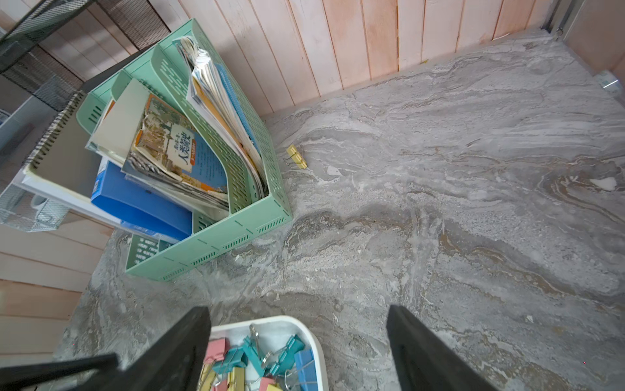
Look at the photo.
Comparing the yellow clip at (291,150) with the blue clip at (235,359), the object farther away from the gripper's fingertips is the yellow clip.
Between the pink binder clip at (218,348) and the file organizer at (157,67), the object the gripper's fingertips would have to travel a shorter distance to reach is the pink binder clip.
